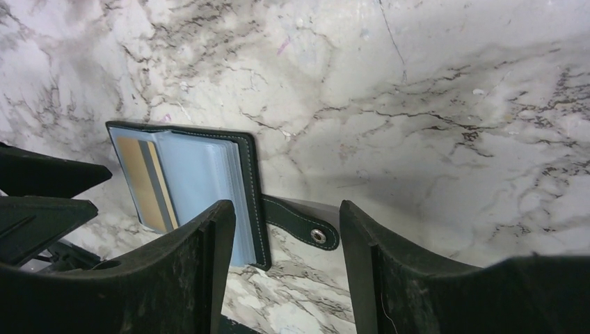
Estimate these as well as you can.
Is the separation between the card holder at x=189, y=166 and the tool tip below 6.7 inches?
Yes.
